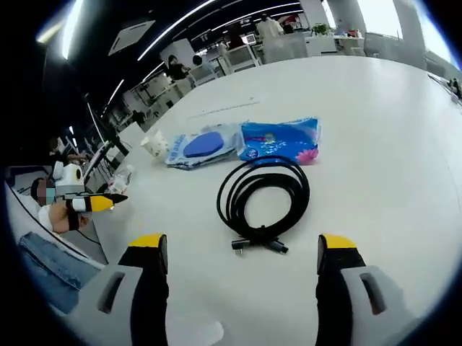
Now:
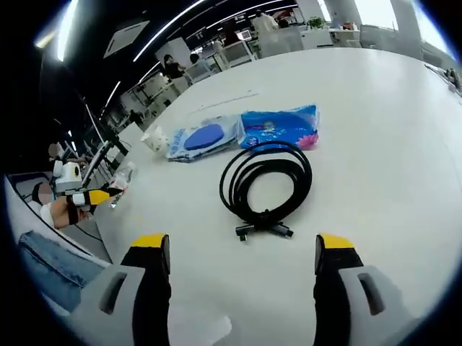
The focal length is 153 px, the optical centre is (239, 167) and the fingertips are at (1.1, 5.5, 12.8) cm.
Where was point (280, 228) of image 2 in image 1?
[275, 244]
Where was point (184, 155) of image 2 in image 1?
[183, 162]
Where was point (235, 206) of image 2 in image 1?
[232, 220]
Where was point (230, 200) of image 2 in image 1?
[227, 213]
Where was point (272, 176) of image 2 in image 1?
[270, 190]
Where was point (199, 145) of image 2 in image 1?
[199, 153]
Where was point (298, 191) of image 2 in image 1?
[295, 207]
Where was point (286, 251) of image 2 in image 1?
[281, 266]
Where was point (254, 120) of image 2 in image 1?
[254, 131]
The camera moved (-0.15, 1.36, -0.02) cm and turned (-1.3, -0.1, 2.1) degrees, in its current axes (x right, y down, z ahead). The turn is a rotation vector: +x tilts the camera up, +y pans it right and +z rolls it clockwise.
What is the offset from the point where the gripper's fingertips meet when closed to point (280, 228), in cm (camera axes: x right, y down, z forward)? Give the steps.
Same point in image 1: (275, 244)
Lens distortion: too large to triangulate
Depth ≈ 14.7 cm
Right of the camera ≈ 4.2 cm
Down from the camera ≈ 6.4 cm
From the fingertips = (right, down, depth) − fingertips = (4.2, 6.4, 14.7) − (1.1, 5.5, 12.8) = (3.1, 0.9, 1.9) cm
Between the fingers? no
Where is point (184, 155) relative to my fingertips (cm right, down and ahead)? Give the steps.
Same point in image 1: (183, 162)
Lens distortion: small
With the camera's turn undone = (183, 162) rotated by (1.3, 0.1, -2.1) degrees = (183, 161)
Disparity in y = 161 − 155 = 6 px, too small to triangulate
Depth ≈ 33.0 cm
Right of the camera ≈ -12.6 cm
Down from the camera ≈ -2.8 cm
From the fingertips = (right, down, depth) − fingertips = (-12.6, -2.8, 33.0) − (1.1, 5.5, 12.8) = (-13.7, -8.3, 20.2) cm
Between the fingers? no
